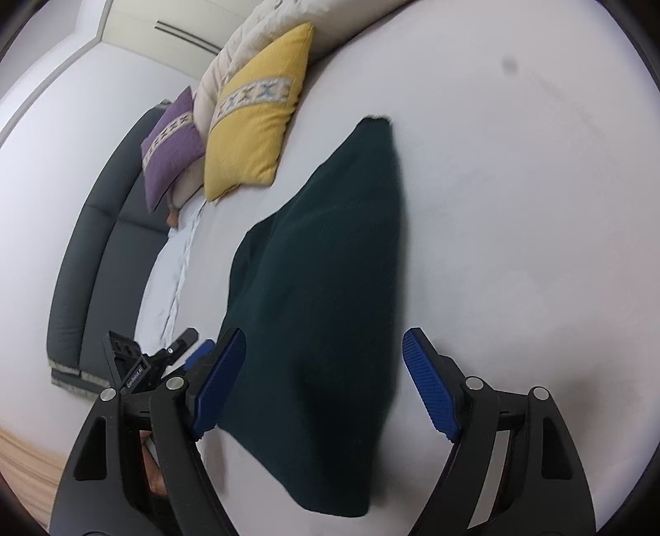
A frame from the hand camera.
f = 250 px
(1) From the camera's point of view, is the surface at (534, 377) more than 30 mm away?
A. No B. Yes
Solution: B.
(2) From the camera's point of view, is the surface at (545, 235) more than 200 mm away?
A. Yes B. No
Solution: B.
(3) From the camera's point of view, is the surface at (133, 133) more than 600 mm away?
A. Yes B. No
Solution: A.
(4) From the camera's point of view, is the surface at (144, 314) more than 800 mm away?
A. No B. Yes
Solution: B.
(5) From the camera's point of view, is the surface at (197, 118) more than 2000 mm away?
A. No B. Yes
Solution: A.
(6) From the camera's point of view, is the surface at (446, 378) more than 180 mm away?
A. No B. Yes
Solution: A.
